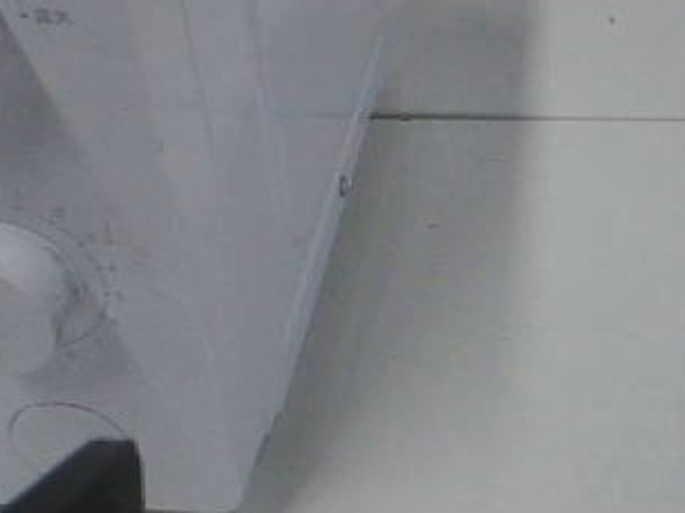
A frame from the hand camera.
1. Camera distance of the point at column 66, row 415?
Close to 32.7 centimeters.
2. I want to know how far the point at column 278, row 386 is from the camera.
Close to 37.4 centimeters.
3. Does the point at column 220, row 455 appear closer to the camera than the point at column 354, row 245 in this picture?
Yes
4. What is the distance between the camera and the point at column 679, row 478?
The point at column 679, row 478 sits about 35.5 centimeters away.
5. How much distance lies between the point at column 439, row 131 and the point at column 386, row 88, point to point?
I'd say 4.8 centimeters.
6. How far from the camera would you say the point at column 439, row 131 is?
52.8 centimeters from the camera.
